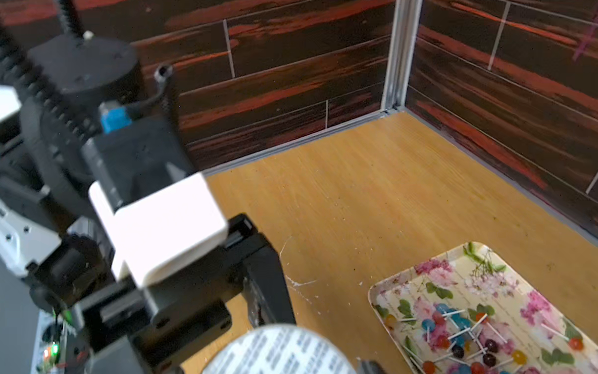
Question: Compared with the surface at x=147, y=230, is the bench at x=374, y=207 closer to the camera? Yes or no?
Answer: No

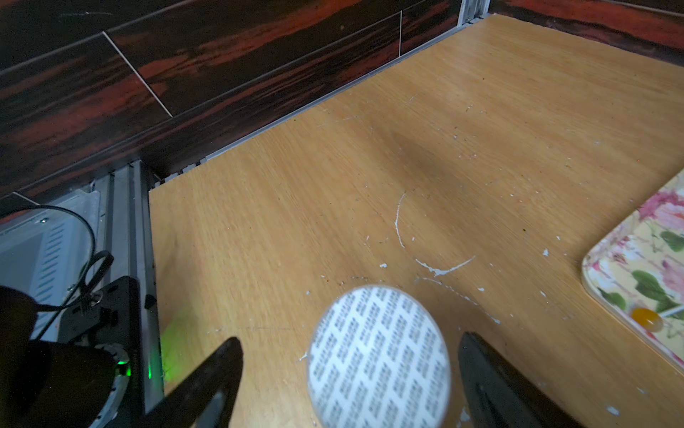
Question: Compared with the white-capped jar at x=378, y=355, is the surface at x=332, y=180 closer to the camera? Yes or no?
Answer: No

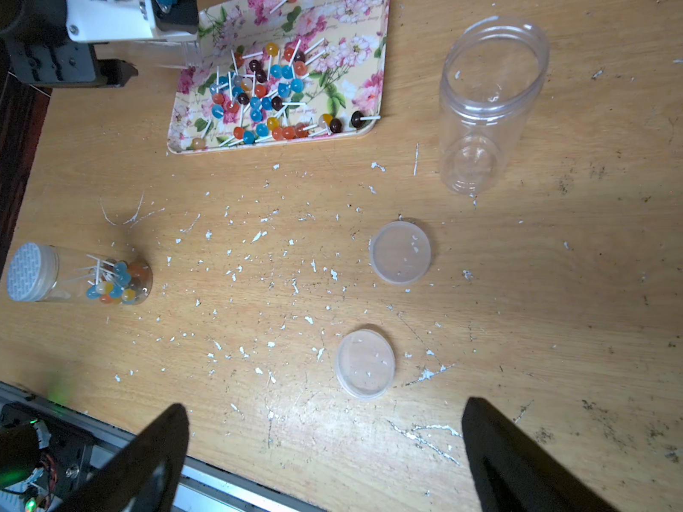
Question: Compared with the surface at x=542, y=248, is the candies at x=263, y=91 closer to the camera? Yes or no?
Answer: No

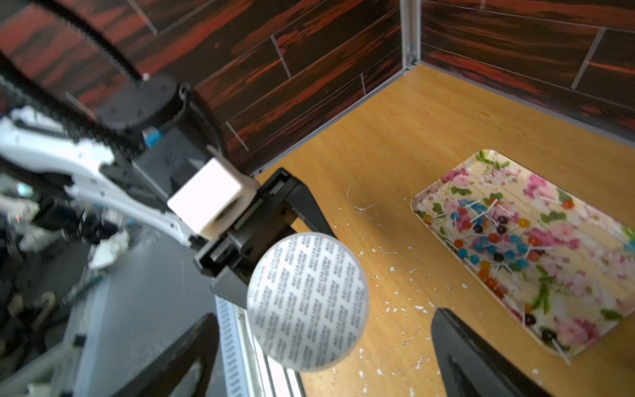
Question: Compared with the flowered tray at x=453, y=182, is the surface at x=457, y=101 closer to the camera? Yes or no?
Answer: No

